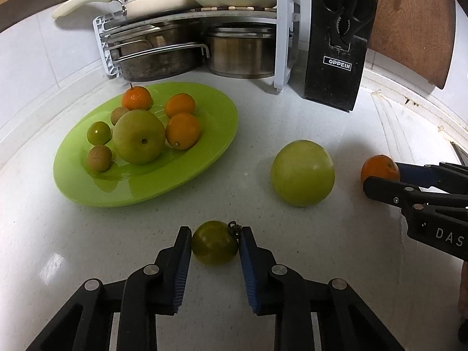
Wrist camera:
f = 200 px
Query: What width must the gripper clear to close on the small green tomato (meters)? Leave out the unit.
Result: 0.025
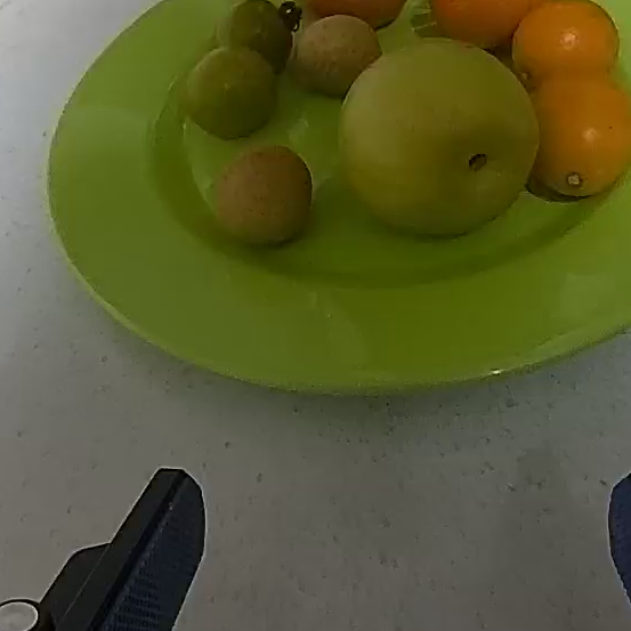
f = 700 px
Query: What width must the gripper clear to close on the large green fruit (meters)? Leave out the unit.
Result: 0.049
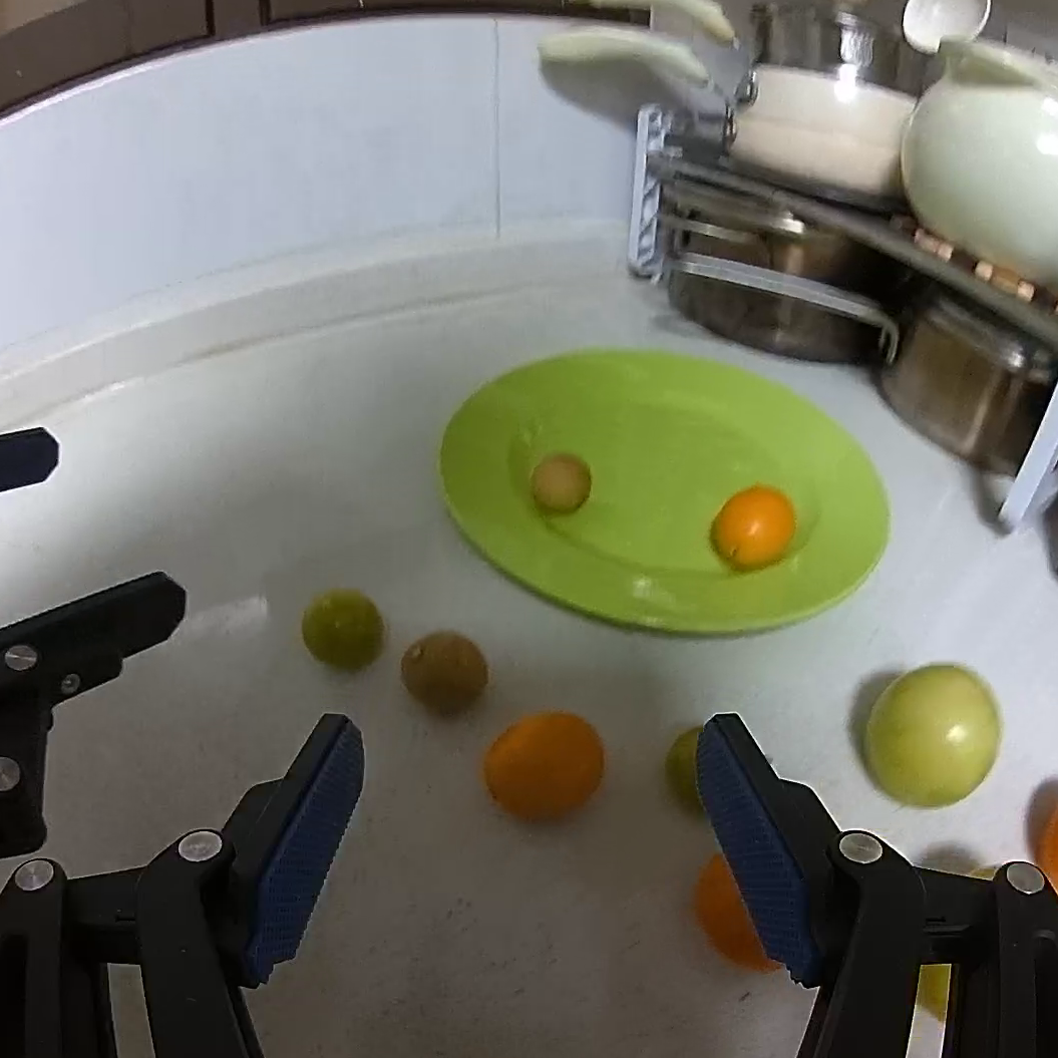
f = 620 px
Query: What width must the gripper clear to close on the orange (meters)? Leave out the unit.
Result: 0.036
